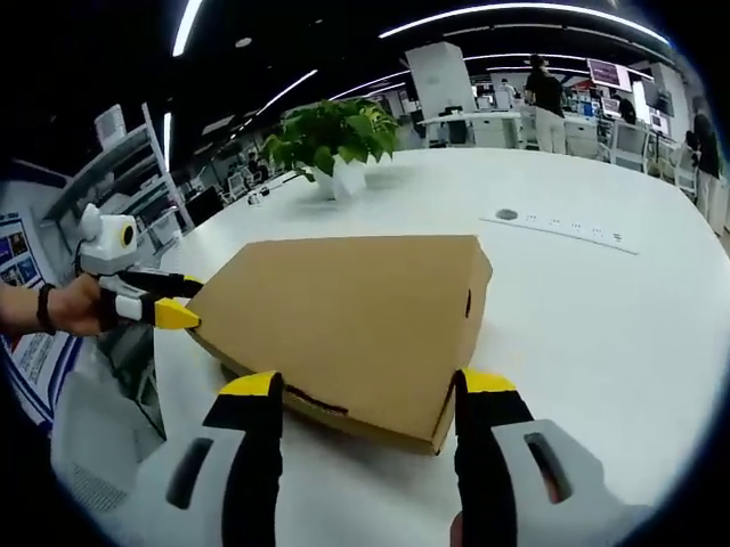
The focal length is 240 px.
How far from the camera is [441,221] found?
1.297 feet

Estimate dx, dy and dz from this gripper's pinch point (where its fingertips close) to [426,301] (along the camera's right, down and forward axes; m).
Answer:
(0.022, -0.037, 0.003)

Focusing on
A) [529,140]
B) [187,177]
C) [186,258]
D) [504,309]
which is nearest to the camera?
[504,309]

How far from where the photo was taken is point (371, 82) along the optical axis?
4.615m

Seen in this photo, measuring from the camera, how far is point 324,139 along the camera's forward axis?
52.0cm

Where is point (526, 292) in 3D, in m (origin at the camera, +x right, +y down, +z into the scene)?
(0.177, 0.026, 0.222)

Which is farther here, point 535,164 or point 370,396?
point 535,164

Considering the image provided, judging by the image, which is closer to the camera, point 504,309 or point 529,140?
point 504,309

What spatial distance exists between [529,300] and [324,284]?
0.691 ft

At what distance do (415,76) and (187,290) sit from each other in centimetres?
591.2

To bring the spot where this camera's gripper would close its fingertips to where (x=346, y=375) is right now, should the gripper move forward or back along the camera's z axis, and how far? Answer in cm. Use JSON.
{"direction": "back", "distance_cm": 1.9}

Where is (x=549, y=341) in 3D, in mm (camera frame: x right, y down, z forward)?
(170, 67, 169)

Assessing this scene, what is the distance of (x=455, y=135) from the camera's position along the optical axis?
378.2cm

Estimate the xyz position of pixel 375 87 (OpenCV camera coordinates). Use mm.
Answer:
(240, -4491, 4683)

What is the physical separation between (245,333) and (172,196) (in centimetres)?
221.0

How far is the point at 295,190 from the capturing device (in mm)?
957

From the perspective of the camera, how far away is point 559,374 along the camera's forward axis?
5.52 inches

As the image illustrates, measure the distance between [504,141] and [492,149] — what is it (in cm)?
217.5

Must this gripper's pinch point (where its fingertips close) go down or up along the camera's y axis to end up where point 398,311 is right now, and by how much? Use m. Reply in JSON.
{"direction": "up", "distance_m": 0.032}

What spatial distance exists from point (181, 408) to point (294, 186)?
3.408ft

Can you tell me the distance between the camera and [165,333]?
372 millimetres

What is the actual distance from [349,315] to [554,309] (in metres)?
0.213

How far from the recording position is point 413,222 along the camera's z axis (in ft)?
1.380

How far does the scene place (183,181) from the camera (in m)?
4.370

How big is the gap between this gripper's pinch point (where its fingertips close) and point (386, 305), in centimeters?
3.5

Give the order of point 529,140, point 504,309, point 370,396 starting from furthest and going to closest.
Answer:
point 529,140, point 504,309, point 370,396

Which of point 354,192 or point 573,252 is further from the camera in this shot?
point 354,192
